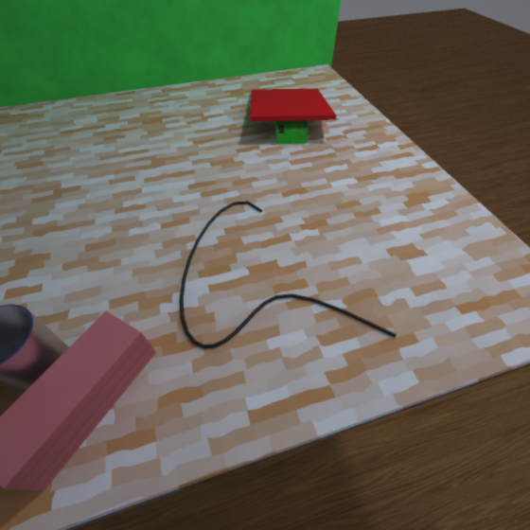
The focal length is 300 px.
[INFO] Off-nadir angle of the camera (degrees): 38
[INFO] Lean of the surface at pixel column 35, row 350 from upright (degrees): 3
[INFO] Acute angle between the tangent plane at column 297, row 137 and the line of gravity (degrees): 0
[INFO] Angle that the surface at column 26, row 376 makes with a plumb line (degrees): 3
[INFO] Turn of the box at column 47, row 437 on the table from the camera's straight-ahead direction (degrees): 30
